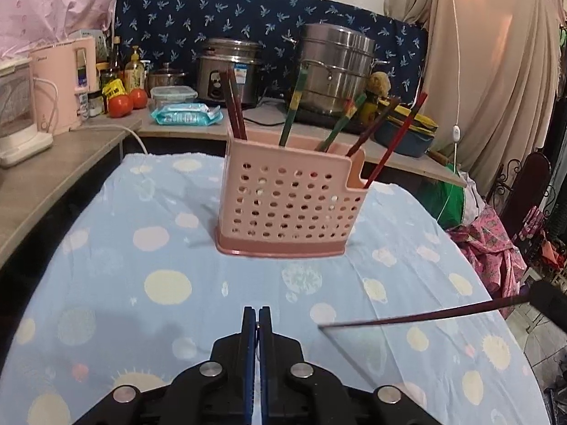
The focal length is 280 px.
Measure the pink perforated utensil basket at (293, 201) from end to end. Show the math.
Actual size ~ 15.9 cm
Endpoints: (286, 257), (299, 136)
Size in pixels = sqrt((299 - 286)**2 + (257 - 136)**2) = 122 px
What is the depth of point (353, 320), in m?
0.299
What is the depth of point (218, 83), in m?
0.848
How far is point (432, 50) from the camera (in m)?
0.844
